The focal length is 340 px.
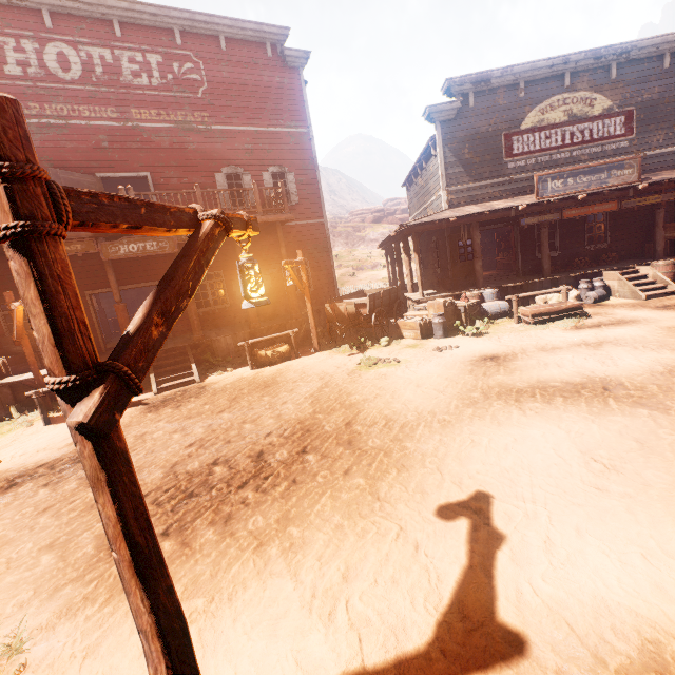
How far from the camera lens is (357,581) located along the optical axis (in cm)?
282

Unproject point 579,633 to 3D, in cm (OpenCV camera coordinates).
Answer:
(158, 193, 220)

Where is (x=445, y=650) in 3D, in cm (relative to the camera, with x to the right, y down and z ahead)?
(71, 206, 222)

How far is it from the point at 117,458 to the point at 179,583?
2284 mm

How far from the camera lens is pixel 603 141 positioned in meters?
13.3

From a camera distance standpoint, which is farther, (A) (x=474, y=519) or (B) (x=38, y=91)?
(B) (x=38, y=91)

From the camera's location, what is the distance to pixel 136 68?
12383mm

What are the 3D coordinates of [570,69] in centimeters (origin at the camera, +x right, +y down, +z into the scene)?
(881, -1017, 1278)

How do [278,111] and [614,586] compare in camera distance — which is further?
[278,111]

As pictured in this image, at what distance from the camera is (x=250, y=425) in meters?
6.30

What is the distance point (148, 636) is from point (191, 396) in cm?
763

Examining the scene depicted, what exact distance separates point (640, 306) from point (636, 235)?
18.9 ft

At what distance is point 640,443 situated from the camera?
3959 millimetres

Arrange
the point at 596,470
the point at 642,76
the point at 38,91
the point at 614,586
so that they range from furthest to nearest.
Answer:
the point at 642,76 > the point at 38,91 > the point at 596,470 > the point at 614,586

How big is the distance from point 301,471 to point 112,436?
3318 millimetres

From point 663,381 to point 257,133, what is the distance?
51.7 feet

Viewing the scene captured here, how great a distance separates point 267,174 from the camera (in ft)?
48.6

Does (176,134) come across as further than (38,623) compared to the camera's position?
Yes

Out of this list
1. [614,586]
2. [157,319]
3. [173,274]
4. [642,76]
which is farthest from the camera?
[642,76]

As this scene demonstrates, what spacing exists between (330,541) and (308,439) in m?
2.18

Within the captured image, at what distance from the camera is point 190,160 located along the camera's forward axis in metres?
13.5

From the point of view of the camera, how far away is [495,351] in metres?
8.30

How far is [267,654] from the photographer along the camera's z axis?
2.37 metres
